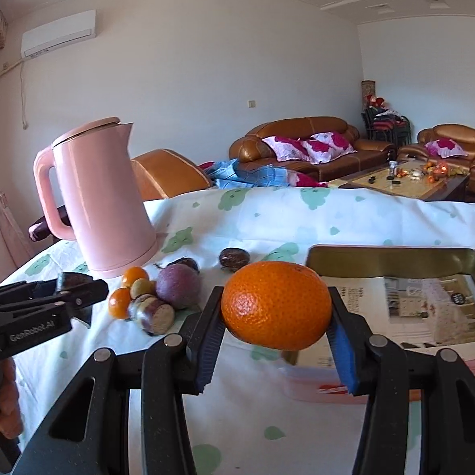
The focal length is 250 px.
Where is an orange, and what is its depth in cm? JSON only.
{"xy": [275, 304], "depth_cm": 8.8}
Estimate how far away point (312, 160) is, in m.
2.47
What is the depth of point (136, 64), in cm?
177.6
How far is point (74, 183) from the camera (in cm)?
26.3
